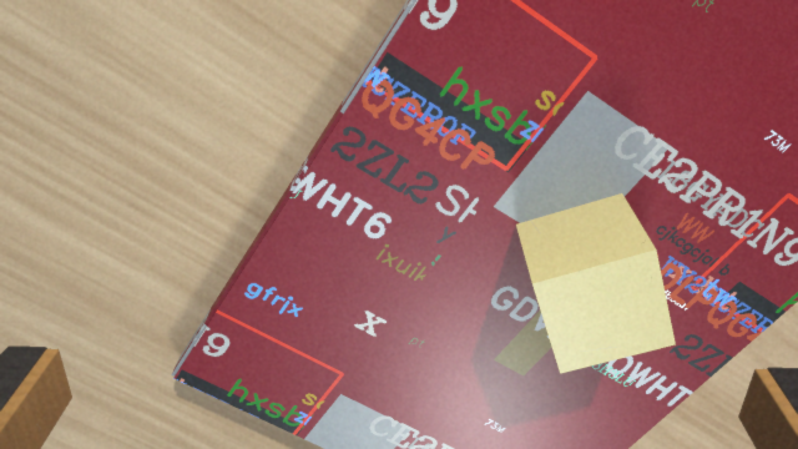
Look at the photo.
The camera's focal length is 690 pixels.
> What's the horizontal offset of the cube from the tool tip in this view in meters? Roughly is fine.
right 0.05
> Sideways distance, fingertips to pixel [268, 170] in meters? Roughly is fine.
left 0.04
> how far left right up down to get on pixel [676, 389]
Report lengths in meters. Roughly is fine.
right 0.09 and down 0.08
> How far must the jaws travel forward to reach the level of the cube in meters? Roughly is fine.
0.06
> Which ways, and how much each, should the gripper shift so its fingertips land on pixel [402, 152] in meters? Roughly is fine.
left 0.00, up 0.00 and forward 0.09
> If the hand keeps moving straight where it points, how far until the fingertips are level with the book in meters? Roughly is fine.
0.09
